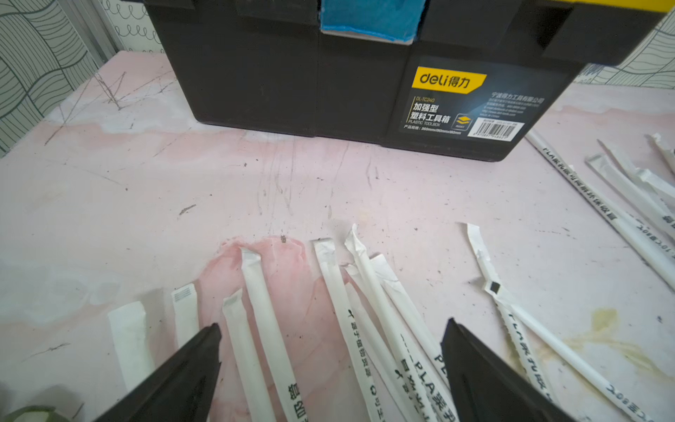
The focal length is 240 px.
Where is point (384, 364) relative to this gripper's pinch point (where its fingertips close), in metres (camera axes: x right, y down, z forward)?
(0.029, 0.035, 0.042)

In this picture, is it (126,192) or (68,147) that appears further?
(68,147)

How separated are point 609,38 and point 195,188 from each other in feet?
1.027

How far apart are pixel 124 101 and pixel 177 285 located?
248mm

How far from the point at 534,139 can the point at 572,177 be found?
58 mm

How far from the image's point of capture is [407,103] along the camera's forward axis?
20.9 cm

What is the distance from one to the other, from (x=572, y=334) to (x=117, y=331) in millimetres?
285

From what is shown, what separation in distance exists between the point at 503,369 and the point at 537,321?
0.125m

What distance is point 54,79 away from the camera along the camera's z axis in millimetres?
282

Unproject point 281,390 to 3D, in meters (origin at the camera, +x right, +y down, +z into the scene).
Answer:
(-0.028, 0.092, 0.127)

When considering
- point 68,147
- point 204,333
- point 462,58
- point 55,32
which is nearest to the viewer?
point 204,333

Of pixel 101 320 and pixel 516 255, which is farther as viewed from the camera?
pixel 516 255

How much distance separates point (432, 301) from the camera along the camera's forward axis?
0.529 ft

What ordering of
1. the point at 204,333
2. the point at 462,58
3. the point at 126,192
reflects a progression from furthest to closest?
1. the point at 126,192
2. the point at 462,58
3. the point at 204,333

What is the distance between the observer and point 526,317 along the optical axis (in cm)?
15.8

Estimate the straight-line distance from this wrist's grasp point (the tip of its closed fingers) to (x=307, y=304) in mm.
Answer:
62

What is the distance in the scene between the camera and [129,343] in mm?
136

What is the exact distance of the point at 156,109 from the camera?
0.883 ft

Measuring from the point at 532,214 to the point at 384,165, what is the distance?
0.451 ft

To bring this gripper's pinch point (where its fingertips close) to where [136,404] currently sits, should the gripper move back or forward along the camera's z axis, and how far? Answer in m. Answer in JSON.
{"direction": "back", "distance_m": 0.036}

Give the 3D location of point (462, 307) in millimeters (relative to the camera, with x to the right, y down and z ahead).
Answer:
(87, 64, 160)

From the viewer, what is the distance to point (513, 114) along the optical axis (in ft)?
0.678

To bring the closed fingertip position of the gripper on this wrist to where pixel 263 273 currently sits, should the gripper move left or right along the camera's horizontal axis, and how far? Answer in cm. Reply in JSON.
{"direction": "left", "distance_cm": 4.9}

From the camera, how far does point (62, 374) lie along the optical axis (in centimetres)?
12.6

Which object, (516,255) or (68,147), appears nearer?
(516,255)

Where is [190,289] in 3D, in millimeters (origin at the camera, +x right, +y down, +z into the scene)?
(-94, 51, 156)

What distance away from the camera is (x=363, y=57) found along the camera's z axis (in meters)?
0.184
